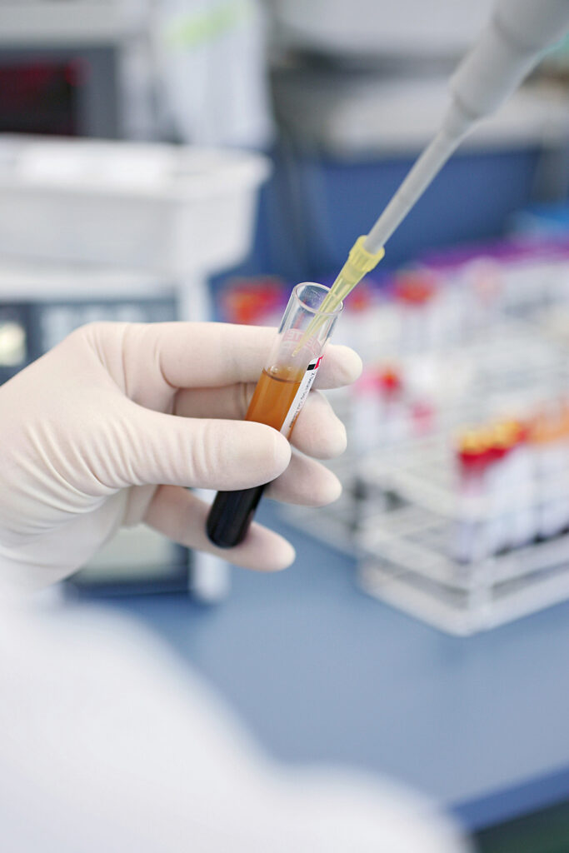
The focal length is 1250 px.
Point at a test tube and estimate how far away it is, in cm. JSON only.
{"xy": [277, 396], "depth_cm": 32.6}
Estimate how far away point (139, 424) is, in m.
0.325
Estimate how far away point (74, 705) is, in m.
0.247
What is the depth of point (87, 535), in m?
0.363
